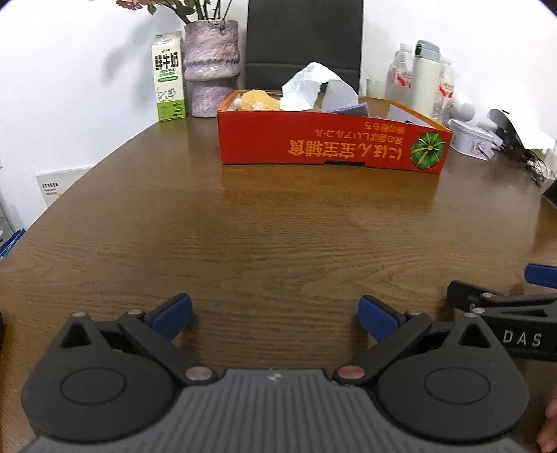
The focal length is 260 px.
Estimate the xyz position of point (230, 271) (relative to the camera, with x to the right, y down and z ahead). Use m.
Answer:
(-0.032, 0.027, 0.175)

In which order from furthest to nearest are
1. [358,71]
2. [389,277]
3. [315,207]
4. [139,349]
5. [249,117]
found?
[358,71]
[249,117]
[315,207]
[389,277]
[139,349]

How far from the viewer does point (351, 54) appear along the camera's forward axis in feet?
1.43

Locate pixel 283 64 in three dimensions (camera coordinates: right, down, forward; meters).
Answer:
(0.014, -0.354, 0.468)

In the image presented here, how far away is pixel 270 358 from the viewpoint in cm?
12.7

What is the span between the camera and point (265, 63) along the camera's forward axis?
0.47 metres

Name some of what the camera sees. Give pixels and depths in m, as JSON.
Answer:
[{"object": "purple vase", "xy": [211, 65], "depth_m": 0.457}, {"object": "milk carton", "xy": [169, 76], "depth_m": 0.487}]

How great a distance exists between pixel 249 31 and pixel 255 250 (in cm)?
49.2

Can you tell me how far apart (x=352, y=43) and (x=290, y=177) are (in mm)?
384

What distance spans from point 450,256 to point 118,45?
871 millimetres

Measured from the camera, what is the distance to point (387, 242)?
0.20m

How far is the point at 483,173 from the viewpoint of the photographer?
36.2 cm

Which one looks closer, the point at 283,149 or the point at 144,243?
the point at 144,243

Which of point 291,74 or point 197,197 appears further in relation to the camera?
point 291,74

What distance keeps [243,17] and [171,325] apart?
668 mm

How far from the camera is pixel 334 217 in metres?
0.23

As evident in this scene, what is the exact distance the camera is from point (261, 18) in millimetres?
406

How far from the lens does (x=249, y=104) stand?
342mm
